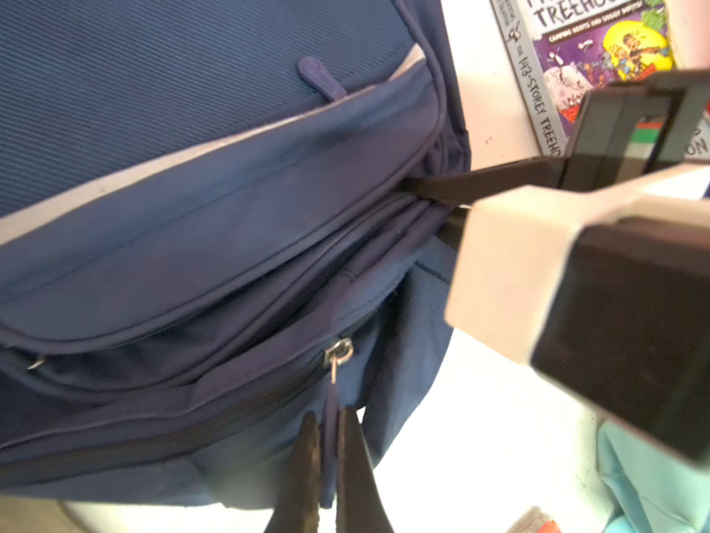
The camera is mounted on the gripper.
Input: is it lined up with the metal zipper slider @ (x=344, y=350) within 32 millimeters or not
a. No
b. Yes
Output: b
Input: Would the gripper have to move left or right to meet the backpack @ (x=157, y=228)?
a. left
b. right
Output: a
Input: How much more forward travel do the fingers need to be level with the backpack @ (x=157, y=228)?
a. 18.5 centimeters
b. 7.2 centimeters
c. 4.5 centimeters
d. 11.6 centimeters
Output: c
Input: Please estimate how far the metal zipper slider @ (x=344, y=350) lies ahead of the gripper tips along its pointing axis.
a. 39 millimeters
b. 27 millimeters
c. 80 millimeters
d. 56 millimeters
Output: a
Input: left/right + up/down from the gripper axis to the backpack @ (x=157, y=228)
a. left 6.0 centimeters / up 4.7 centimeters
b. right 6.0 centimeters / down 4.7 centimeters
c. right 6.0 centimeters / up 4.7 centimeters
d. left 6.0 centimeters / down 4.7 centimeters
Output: a
